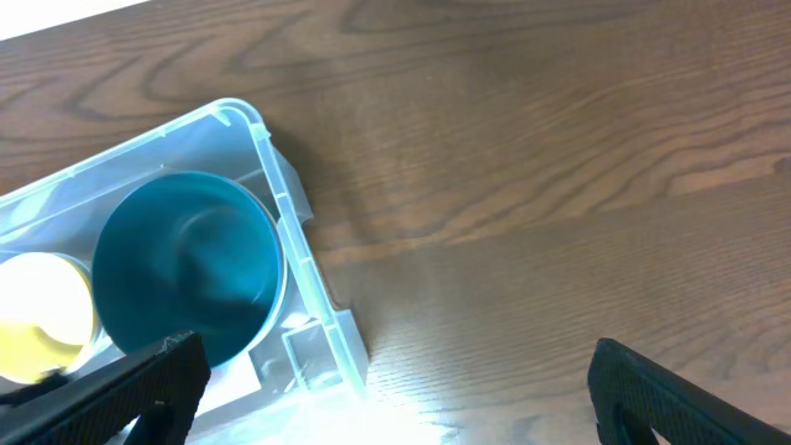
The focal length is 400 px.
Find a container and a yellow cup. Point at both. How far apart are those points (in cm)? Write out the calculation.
Container: pixel (298, 377), depth ≈ 41.1 cm
Yellow cup: pixel (51, 326), depth ≈ 38.4 cm
Difference in the image plane ≈ 24.0 cm
Depth difference = 41.1 - 38.4 = 2.7 cm
Distance = √(difference in the image plane² + depth difference²) = √(24.0² + 2.7²) = 24.2 cm
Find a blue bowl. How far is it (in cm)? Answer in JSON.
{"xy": [188, 273], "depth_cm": 39.5}
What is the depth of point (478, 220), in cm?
40.9
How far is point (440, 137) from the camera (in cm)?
41.9
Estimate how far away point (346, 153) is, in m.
0.428
